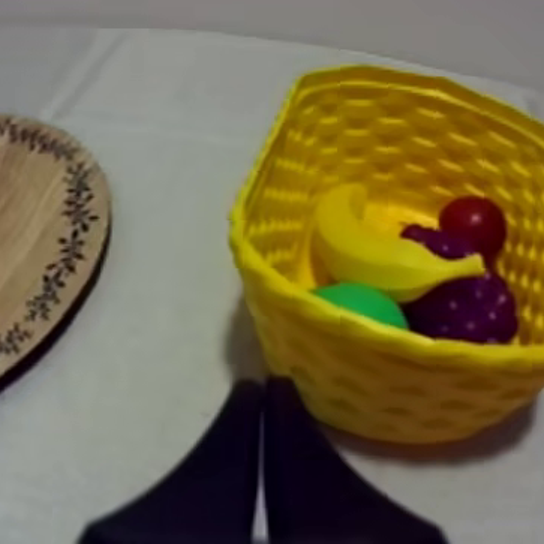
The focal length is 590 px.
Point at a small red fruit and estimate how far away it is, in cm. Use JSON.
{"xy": [472, 221], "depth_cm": 36.1}
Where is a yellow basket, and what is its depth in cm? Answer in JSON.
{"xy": [426, 373], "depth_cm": 21.8}
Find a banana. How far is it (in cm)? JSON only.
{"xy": [372, 251], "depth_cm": 30.5}
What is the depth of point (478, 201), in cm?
36.9
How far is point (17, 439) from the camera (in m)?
0.265
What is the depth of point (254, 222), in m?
0.258
